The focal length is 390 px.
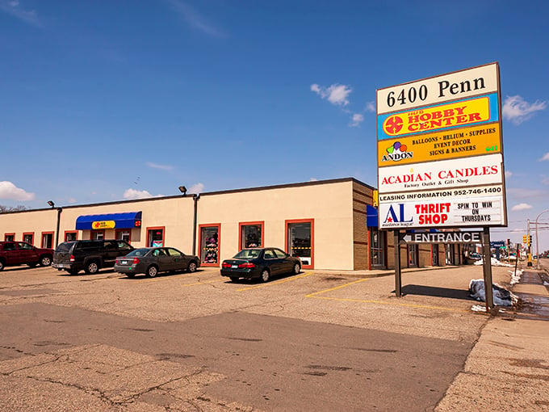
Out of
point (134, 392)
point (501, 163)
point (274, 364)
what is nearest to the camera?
point (134, 392)

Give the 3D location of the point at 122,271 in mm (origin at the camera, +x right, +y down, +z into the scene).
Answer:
(-7517, 3210, 19031)

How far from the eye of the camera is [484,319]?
1029cm

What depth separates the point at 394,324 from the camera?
30.9 ft

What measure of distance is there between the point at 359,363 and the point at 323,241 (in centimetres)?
1546

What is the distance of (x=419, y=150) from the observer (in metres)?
13.3

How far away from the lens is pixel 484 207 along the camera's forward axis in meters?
11.9

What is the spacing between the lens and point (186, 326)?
28.3 feet

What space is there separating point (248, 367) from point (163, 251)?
15.7 metres

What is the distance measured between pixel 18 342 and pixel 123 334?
179 centimetres

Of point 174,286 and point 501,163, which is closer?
point 501,163

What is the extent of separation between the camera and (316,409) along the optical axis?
425cm

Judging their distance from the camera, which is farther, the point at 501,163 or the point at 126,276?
the point at 126,276

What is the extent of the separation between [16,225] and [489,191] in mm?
41510

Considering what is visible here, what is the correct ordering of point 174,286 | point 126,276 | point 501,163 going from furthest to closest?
point 126,276 > point 174,286 > point 501,163

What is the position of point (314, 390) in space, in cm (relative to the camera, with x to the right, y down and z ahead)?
(50, 231, 482)

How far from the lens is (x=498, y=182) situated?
38.4 ft

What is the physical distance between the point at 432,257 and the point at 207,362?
33.7 metres

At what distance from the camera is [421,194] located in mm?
13188

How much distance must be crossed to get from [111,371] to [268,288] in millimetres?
10342

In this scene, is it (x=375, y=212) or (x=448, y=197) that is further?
(x=375, y=212)

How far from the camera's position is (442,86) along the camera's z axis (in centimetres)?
1308

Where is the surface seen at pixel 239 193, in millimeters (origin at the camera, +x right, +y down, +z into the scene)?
(-2260, -805, 24797)
